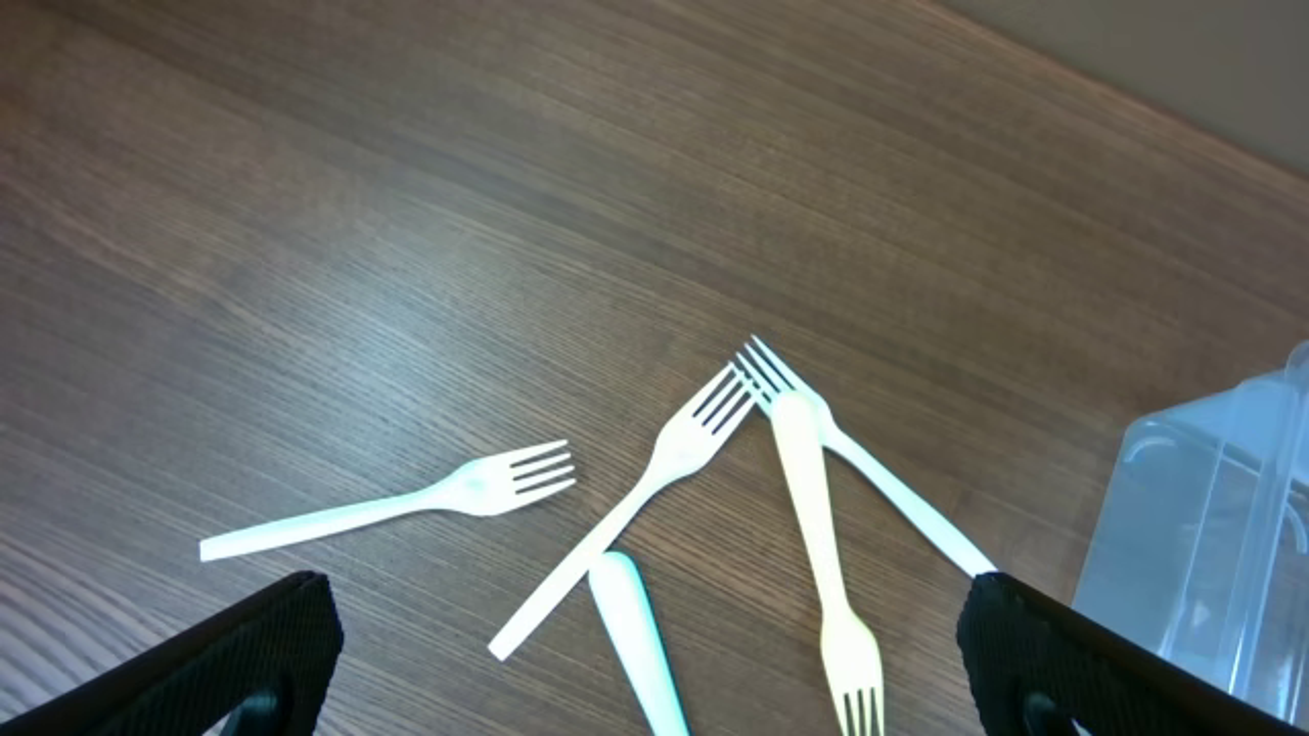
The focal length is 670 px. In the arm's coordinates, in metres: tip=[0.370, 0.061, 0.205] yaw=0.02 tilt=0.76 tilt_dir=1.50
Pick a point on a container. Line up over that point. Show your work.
Container: pixel (1193, 583)
Where the gripper would land: (607, 581)
Offset right in the image ≈ 0.231 m
Offset up in the image ≈ 0.001 m
Image right, in the arm's axes = (cos(yaw), sin(yaw)) = (cos(0.02), sin(0.02)) = (1.000, 0.020)
Image up, in the arm's axes = (-sin(yaw), cos(yaw)) = (-0.020, 1.000)
Move = offset right × image right + offset up × image up = 0.231 × (1.000, 0.020) + 0.001 × (-0.020, 1.000) = (0.231, 0.006) m
Target = tip + move = (0.370, 0.061) + (0.231, 0.006) = (0.601, 0.067) m
Distance to move = √(0.231² + 0.006²) = 0.231 m
Lined up before the move (within 0.02 m)? 0.231 ≥ 0.02, so no
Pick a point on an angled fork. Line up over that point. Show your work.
Angled fork: pixel (493, 487)
Where the gripper would land: (607, 581)
Offset right in the image ≈ -0.054 m
Offset up in the image ≈ 0.041 m
Image right, in the arm's axes = (cos(yaw), sin(yaw)) = (cos(0.02), sin(0.02)) = (1.000, 0.020)
Image up, in the arm's axes = (-sin(yaw), cos(yaw)) = (-0.020, 1.000)
Move = offset right × image right + offset up × image up = -0.054 × (1.000, 0.020) + 0.041 × (-0.020, 1.000) = (-0.055, 0.040) m
Target = tip + move = (0.370, 0.061) + (-0.055, 0.040) = (0.315, 0.101) m
Distance to move = √((-0.055)² + 0.040²) = 0.068 m
Lined up before the move (within 0.02 m)? 0.068 ≥ 0.02, so no
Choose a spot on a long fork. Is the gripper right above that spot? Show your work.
Long fork: pixel (702, 426)
Where the gripper would land: (607, 581)
Offset right in the image ≈ 0.043 m
Offset up in the image ≈ 0.073 m
Image right, in the arm's axes = (cos(yaw), sin(yaw)) = (cos(0.02), sin(0.02)) = (1.000, 0.020)
Image up, in the arm's axes = (-sin(yaw), cos(yaw)) = (-0.020, 1.000)
Move = offset right × image right + offset up × image up = 0.043 × (1.000, 0.020) + 0.073 × (-0.020, 1.000) = (0.042, 0.074) m
Target = tip + move = (0.370, 0.061) + (0.042, 0.074) = (0.412, 0.135) m
Distance to move = √(0.042² + 0.074²) = 0.085 m
Lined up (within 0.02 m)? 0.085 ≥ 0.02, so no
